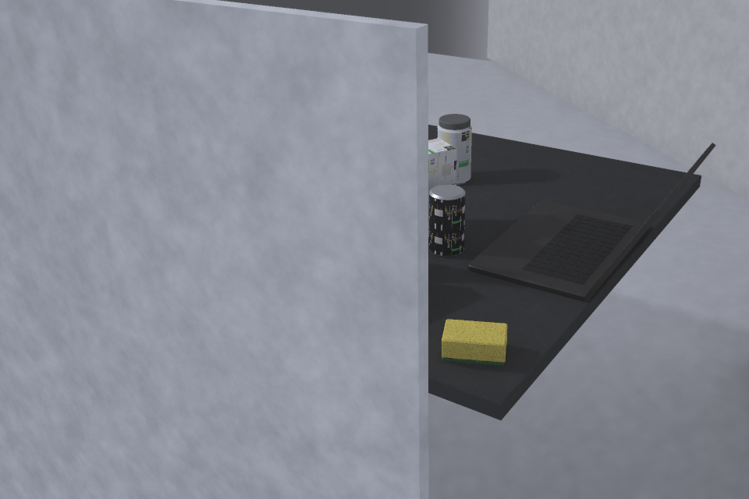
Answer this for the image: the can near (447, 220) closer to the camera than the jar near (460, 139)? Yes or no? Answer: yes
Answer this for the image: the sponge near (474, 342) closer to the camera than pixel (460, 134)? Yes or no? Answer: yes
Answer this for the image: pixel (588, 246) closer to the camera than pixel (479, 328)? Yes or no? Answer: no
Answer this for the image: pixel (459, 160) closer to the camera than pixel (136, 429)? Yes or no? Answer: no
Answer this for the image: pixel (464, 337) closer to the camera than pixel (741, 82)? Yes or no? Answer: yes
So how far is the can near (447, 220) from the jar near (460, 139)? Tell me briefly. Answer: Best guess: 0.35 meters.
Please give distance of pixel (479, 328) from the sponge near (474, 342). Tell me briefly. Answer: Approximately 0.04 meters.
